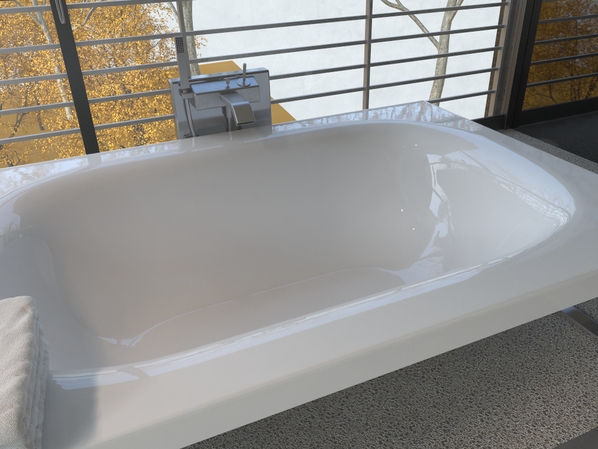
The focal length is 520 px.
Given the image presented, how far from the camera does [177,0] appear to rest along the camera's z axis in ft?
17.1

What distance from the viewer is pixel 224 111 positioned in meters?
2.10

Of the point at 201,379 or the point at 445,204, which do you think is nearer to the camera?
the point at 201,379

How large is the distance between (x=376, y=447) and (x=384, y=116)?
52.8 inches

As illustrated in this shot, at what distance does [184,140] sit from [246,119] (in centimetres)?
30

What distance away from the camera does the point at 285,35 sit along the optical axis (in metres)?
4.09

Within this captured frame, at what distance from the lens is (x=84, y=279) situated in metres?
1.72

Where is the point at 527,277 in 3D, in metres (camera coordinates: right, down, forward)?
(0.52, 0.13, 1.17)

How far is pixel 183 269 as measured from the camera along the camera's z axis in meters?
1.90

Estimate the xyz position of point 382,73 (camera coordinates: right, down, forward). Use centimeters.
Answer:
(72, -126, 448)

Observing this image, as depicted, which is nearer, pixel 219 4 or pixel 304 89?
pixel 219 4

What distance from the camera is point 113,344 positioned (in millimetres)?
1663

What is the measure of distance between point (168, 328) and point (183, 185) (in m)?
0.51

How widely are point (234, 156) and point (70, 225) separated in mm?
620

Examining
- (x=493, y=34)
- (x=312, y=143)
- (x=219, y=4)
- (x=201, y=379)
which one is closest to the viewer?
(x=201, y=379)

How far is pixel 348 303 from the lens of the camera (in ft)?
3.68

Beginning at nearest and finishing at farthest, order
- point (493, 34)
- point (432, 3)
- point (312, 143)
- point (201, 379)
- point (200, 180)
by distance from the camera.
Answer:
point (201, 379)
point (200, 180)
point (312, 143)
point (432, 3)
point (493, 34)

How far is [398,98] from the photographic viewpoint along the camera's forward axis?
4663 mm

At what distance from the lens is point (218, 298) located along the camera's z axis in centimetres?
190

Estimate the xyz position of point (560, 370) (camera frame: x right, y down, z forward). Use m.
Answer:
(0.80, 0.47, 1.59)

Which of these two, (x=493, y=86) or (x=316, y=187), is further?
(x=493, y=86)

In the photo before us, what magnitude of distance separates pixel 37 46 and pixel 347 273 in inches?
177

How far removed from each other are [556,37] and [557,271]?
2374mm
